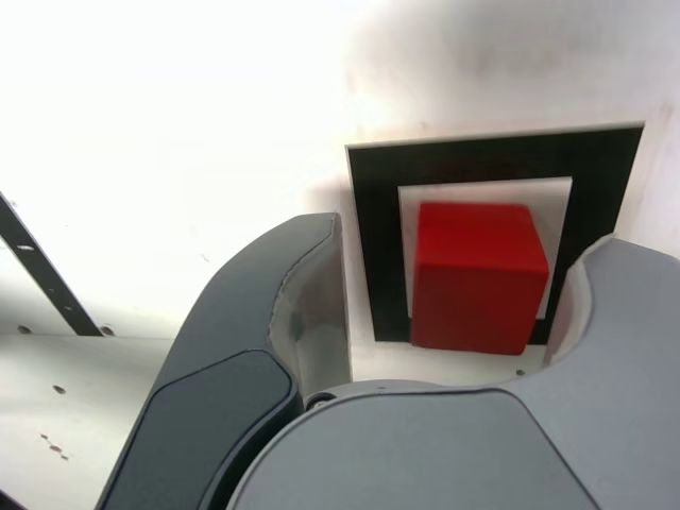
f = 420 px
What depth does the camera see the narrow black strip located at (37, 271) at?
A) 0.16 m B) 0.23 m
B
Work out how far point (451, 147) is from the camera's viewpoint.
A) 0.24 m B) 0.15 m
B
So how far away from us is the red cube located at (477, 274) in this picture?
A) 0.22 m B) 0.61 m C) 0.36 m D) 0.13 m
D
For my depth test, please say which of point (113, 235) and point (417, 300) is the farther object.
A) point (417, 300) B) point (113, 235)
B
So how far away from us is point (455, 124) in this picture?
A) 0.03 m B) 0.05 m C) 0.08 m D) 0.14 m
D
